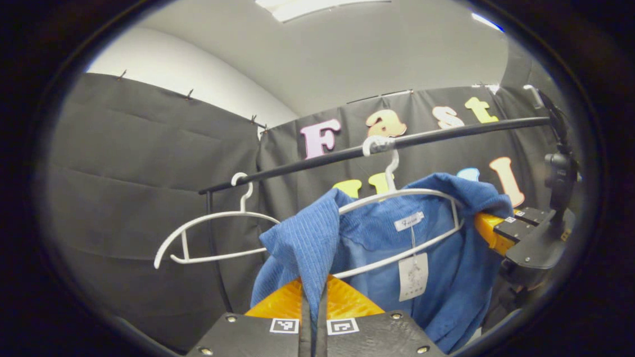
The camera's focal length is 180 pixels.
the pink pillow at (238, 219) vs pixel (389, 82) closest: Not in view
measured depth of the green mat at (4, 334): Not in view
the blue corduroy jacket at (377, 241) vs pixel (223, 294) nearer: The blue corduroy jacket at (377, 241)
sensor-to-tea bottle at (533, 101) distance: Not in frame
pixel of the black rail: (399, 142)
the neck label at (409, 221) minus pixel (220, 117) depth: -33.7 inches
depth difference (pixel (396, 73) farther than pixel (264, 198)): 29.1 inches
